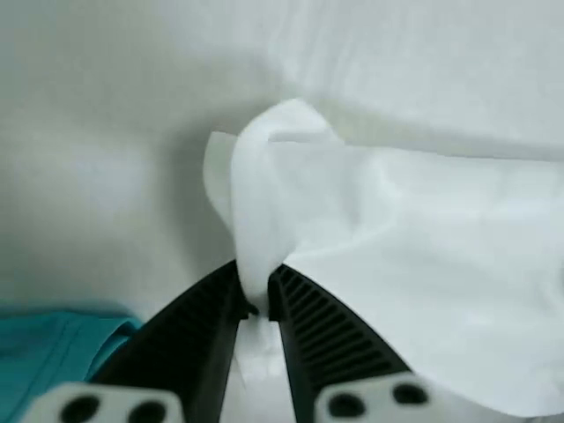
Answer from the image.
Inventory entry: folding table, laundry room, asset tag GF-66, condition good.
Range to the white cloth @ (265,195)? Tell me briefly.
Answer: Roughly 14.7 centimetres.
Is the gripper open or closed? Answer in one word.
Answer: Closed
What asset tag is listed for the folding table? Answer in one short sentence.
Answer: The asset tag is GF-66.
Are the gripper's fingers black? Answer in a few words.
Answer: Yes, they are black.
What distance separates the teal cloth @ (44,348) from the camera? Tell me briefly.
Answer: 18.4 centimetres.
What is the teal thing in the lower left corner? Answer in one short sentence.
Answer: It is a piece of teal fabric.
What distance is there between the white cloth @ (265,195) and the teal cloth @ (44,348)? Answer in a sentence.
Answer: They're about 13.0 centimetres apart.
How far from the camera would you say the spot at (90,293) is? Answer in a sentence.
Answer: I'd estimate 18.3 centimetres.
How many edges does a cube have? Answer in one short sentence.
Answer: A cube has 12 edges.
